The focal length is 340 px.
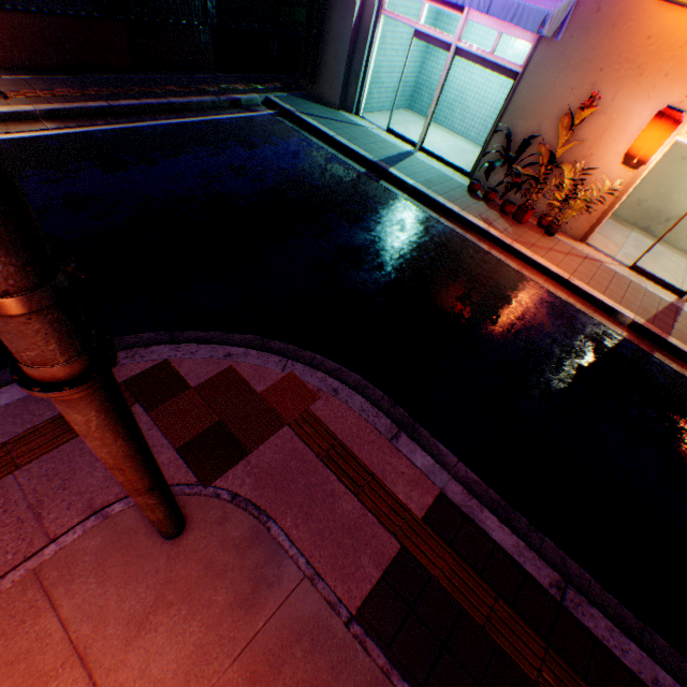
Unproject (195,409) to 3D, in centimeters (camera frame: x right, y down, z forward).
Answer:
(-155, 69, 362)

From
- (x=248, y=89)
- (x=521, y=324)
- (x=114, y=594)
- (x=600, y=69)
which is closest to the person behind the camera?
(x=114, y=594)

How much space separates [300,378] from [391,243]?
400 centimetres

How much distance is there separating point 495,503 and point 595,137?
791cm

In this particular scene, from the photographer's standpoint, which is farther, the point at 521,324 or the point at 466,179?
the point at 466,179

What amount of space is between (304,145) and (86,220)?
5772 mm

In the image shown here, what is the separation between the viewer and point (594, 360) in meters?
5.95

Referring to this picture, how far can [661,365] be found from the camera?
20.6 ft

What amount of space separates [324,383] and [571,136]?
759 centimetres

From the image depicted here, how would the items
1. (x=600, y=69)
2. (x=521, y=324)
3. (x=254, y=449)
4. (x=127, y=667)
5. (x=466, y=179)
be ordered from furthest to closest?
(x=466, y=179) → (x=600, y=69) → (x=521, y=324) → (x=254, y=449) → (x=127, y=667)

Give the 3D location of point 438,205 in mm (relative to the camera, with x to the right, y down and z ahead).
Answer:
(2269, -3294, 8203)

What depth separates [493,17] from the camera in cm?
682

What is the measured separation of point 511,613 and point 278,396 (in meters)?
2.99

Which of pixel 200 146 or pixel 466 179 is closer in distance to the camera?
pixel 200 146

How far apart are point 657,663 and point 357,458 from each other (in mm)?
3343

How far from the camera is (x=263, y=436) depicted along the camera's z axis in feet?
11.8

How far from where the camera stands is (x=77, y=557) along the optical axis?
266 centimetres

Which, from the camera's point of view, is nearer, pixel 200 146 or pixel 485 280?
pixel 485 280

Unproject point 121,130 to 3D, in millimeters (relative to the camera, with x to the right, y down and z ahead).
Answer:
(-4825, -4638, 7477)

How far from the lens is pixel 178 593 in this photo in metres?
2.66

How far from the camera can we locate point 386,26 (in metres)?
9.59

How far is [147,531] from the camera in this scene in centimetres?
287

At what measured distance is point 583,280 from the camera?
7.24 metres
